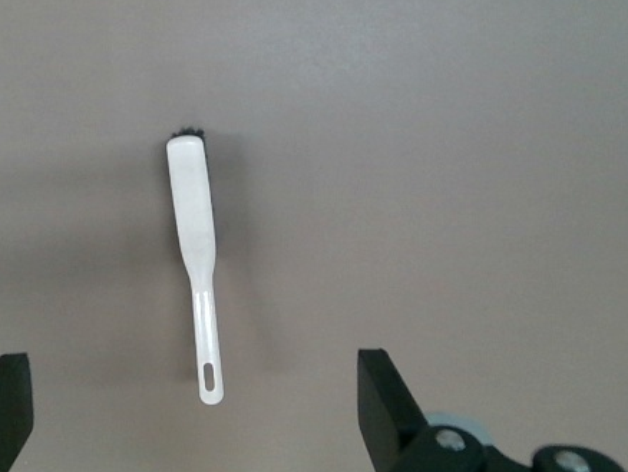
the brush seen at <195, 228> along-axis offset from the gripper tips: 424 mm
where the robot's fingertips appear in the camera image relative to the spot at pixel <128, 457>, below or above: above
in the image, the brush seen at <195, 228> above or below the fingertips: above
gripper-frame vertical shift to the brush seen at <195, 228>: down 64 mm
